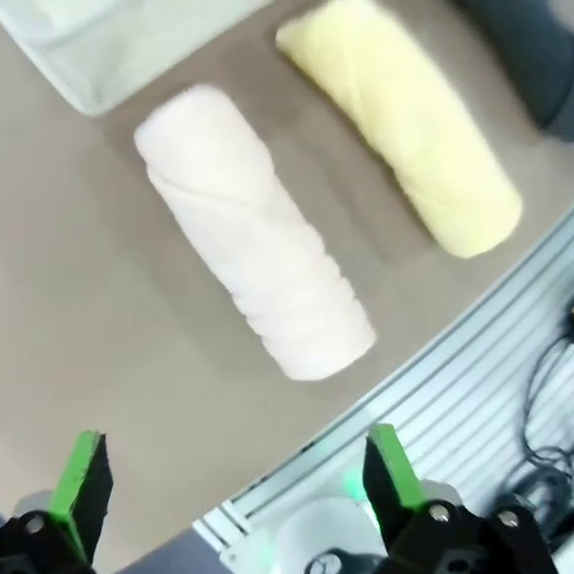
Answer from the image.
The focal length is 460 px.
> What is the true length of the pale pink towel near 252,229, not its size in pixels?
~21.3 cm
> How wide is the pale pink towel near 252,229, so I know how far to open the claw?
~7.2 cm
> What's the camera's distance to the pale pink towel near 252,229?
~28.8 cm
